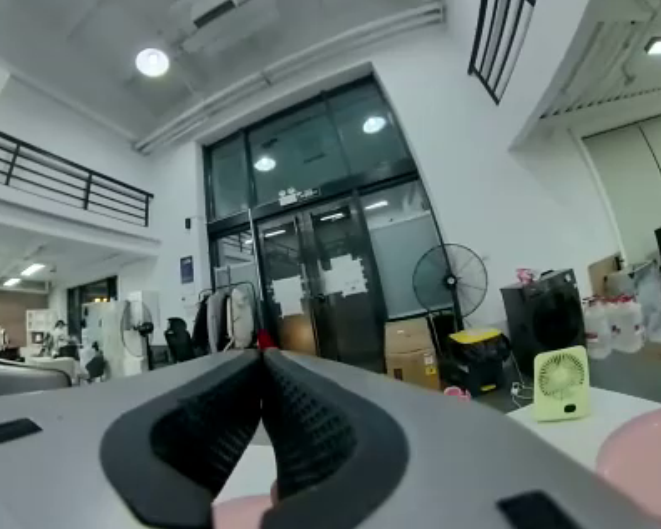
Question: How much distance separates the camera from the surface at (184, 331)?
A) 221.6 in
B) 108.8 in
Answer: B

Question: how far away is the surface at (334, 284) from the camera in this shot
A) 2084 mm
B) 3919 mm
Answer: B

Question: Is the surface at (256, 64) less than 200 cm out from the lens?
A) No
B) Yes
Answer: A

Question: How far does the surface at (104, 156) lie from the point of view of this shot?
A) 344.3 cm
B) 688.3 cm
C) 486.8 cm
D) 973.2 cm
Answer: A

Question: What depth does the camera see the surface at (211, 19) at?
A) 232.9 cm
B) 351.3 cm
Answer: A

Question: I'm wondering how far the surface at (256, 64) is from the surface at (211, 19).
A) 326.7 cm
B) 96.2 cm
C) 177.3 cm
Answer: C

